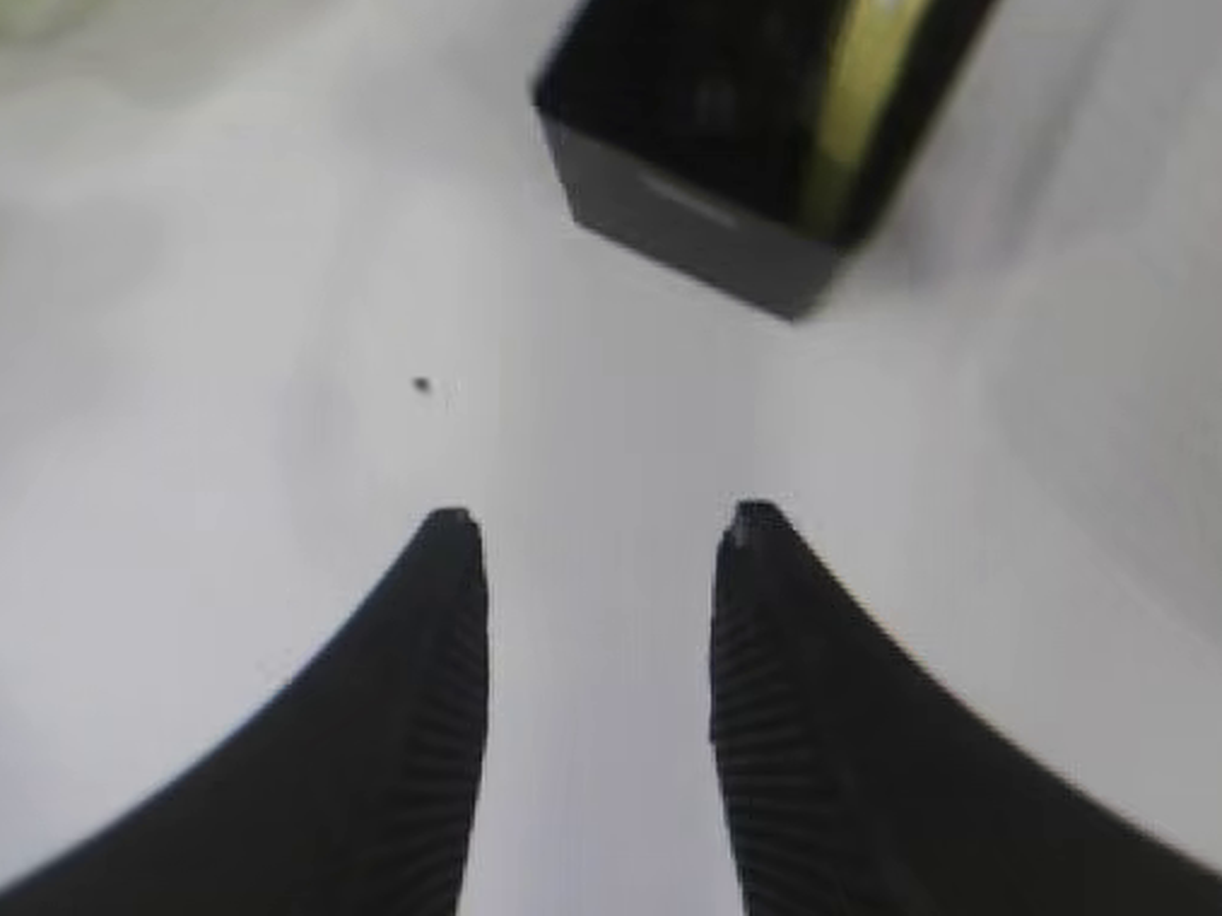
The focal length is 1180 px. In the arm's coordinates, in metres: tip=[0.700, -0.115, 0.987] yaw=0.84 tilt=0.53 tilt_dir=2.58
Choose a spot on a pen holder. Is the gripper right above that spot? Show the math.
Pen holder: at (635, 194)
Spot straight below the gripper: (651, 456)
Offset right in the image ~ -0.001 m
Offset up in the image ~ 0.061 m
Image right, in the arm's axes = (cos(yaw), sin(yaw)) = (cos(0.84), sin(0.84)) = (0.667, 0.745)
Image up, in the arm's axes = (-sin(yaw), cos(yaw)) = (-0.745, 0.667)
Move = offset right * image right + offset up * image up = -0.001 * (0.667, 0.745) + 0.061 * (-0.745, 0.667) = (-0.046, 0.040) m
Goal = tip + move = (0.700, -0.115) + (-0.046, 0.040) = (0.654, -0.075) m
Length of the move = sqrt((-0.046)**2 + 0.040**2) = 0.061 m
Lined up (within 0.02 m)? 0.061 >= 0.02, so no
